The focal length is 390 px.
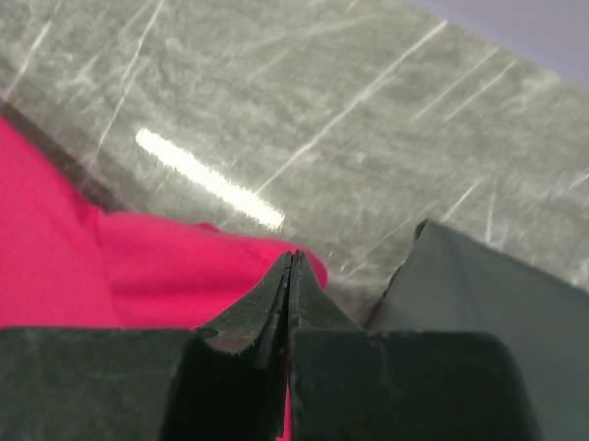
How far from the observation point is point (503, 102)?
0.945 ft

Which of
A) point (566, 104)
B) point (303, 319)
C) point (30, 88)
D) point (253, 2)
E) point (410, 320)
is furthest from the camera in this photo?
point (30, 88)

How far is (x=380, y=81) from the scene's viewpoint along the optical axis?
0.305 meters

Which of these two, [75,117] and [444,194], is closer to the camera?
[444,194]

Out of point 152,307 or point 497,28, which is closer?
point 152,307

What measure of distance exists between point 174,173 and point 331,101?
141 mm

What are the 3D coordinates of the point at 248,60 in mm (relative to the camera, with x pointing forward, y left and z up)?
(325, 39, 135)

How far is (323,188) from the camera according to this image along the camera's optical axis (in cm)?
30.0

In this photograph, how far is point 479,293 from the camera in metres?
0.253

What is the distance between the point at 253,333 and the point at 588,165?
0.996ft

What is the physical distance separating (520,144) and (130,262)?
291mm

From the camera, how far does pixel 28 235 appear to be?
285mm

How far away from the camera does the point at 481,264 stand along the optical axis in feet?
0.841

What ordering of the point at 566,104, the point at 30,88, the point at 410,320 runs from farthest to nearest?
the point at 30,88, the point at 566,104, the point at 410,320

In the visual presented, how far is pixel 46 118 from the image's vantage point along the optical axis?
347 millimetres

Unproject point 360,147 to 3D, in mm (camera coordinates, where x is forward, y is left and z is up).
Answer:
(300, -51, 57)

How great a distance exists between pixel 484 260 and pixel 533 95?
0.448 feet

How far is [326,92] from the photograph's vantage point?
0.311 meters

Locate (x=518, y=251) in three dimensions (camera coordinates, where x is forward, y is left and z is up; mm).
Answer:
(272, -162, -23)

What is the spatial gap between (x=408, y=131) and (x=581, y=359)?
0.193m

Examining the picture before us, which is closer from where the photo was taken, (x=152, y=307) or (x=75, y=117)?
(x=152, y=307)

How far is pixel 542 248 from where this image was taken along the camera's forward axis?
270 mm
